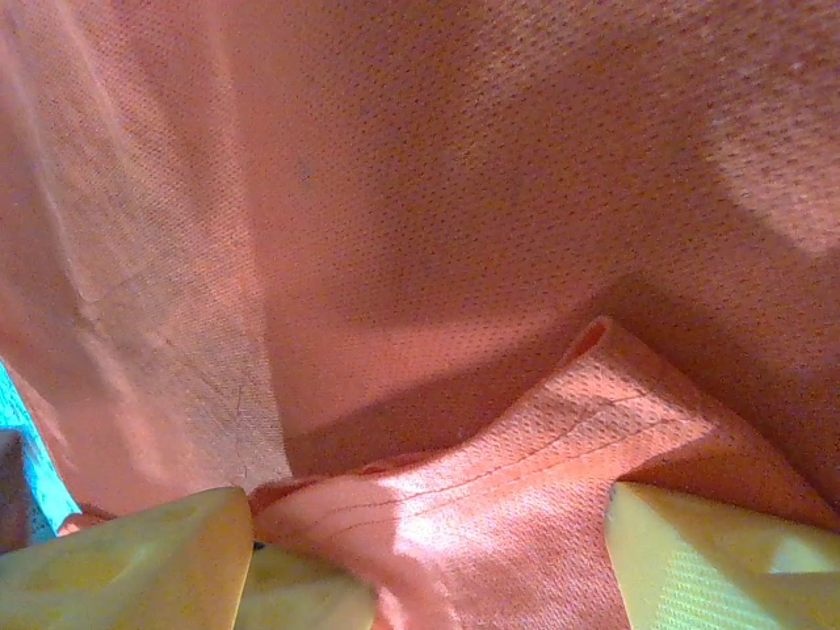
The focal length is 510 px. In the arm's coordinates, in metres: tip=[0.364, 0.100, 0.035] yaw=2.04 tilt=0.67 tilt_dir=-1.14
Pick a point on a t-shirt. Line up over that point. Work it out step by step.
T-shirt: pixel (499, 499)
Where the gripper would land: (471, 469)
Offset right in the picture ≈ 0.005 m
Offset up in the picture ≈ -0.006 m
Picture right, in the arm's axes = (cos(yaw), sin(yaw)) = (cos(2.04), sin(2.04)) = (-0.452, 0.892)
Picture up, in the arm's axes = (-sin(yaw), cos(yaw)) = (-0.892, -0.452)
Move = offset right × picture right + offset up × picture up = 0.005 × (-0.452, 0.892) + (-0.006) × (-0.892, -0.452) = (0.003, 0.007) m
New position = tip + move = (0.364, 0.100) + (0.003, 0.007) = (0.367, 0.107) m
Distance to move = √(0.003² + 0.007²) = 0.008 m
Lined up already (within 0.02 m)? 0.008 < 0.02, so yes
